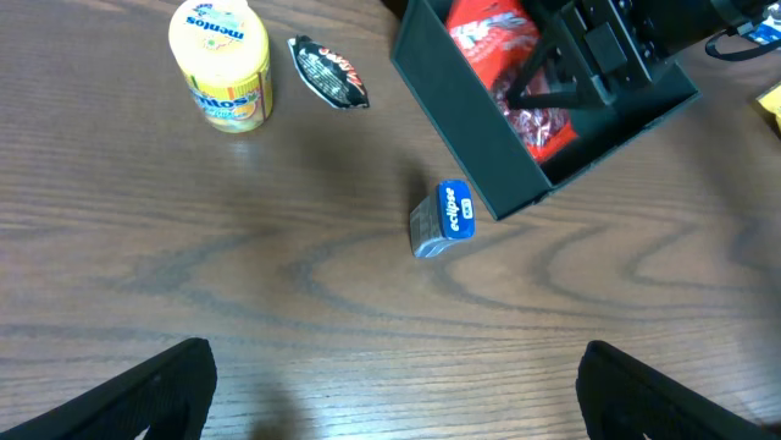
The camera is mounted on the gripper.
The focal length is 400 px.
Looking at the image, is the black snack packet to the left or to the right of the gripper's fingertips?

left

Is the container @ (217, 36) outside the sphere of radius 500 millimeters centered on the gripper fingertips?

nope

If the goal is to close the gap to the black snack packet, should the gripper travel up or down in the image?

up

